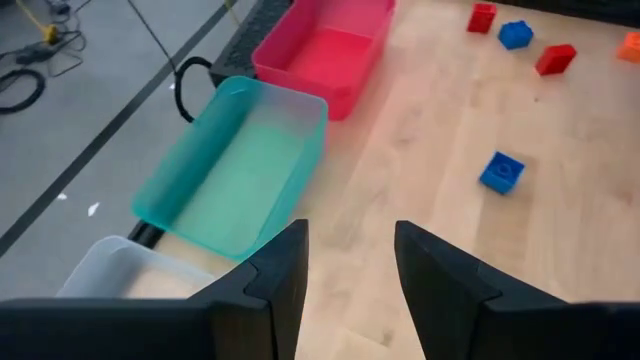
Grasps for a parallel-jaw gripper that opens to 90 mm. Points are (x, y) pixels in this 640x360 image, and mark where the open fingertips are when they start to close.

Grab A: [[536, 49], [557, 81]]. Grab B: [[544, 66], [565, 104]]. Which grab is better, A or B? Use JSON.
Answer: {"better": "A", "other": "finger_hits_object"}

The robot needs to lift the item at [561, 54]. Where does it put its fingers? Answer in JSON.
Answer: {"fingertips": [[539, 47], [560, 82]]}

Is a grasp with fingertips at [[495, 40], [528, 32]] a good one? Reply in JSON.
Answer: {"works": true}

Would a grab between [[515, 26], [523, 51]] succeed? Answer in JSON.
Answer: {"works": true}

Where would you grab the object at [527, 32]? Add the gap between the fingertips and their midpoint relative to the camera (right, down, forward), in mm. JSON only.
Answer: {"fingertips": [[496, 20], [539, 53]], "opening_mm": 83, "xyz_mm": [276, -208, 454]}

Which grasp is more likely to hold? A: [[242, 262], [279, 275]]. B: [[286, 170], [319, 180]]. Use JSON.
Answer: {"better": "B", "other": "off_balance"}

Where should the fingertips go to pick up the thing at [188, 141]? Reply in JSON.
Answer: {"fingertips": [[284, 166], [323, 180]]}

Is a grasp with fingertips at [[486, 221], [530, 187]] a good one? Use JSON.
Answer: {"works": false, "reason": "slips"}

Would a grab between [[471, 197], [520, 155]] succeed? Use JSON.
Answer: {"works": true}

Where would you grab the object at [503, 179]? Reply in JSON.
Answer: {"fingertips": [[474, 164], [522, 190]]}

